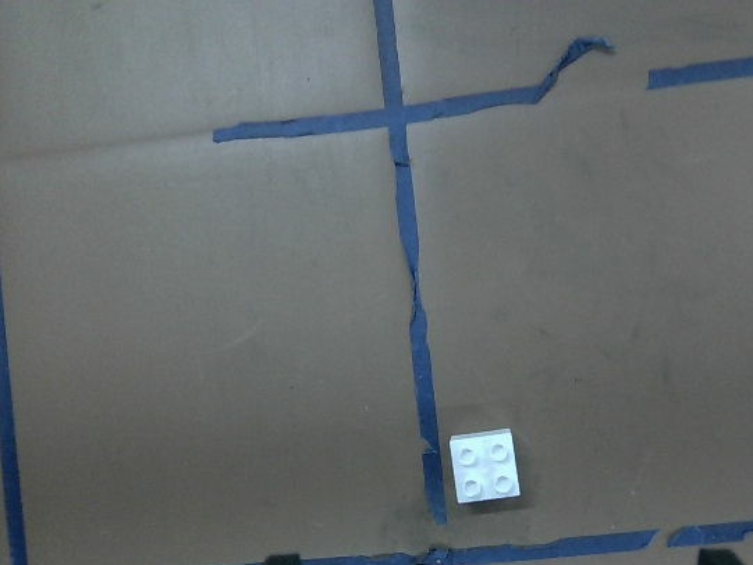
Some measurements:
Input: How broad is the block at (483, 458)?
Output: Around 3.1 cm
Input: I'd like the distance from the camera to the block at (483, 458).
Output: Around 32.3 cm
